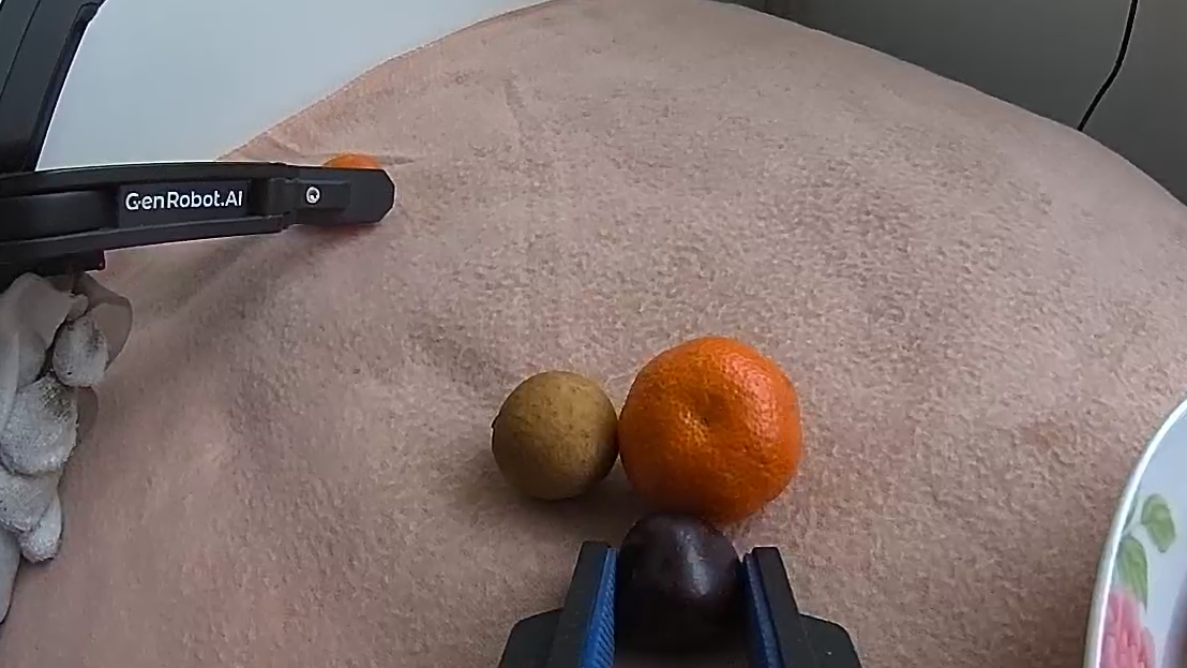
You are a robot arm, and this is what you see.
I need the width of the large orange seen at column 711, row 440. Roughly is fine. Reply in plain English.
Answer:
To grasp the large orange seen at column 711, row 440, the gripper must open about 3 cm.
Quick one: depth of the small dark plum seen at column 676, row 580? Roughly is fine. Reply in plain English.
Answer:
The small dark plum seen at column 676, row 580 appears at a camera distance of 11 cm.
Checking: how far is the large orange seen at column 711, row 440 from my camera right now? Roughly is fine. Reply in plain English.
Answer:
The large orange seen at column 711, row 440 is at a depth of 12 cm.
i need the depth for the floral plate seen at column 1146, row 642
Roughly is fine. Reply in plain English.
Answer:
The z-distance from the camera to the floral plate seen at column 1146, row 642 is 9 cm.
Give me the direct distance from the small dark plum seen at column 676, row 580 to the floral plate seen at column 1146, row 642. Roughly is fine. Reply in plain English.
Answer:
A straight line from the small dark plum seen at column 676, row 580 to the floral plate seen at column 1146, row 642 would be 9 cm long.
